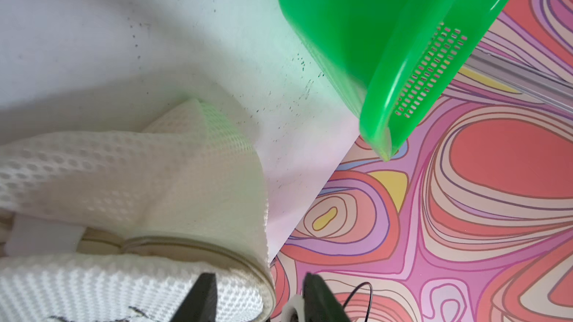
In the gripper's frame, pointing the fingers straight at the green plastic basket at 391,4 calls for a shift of 0.047 m to the right and 0.092 m up.
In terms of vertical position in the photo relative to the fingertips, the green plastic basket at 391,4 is further up.
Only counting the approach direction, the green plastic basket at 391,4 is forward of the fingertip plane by 0.038 m.
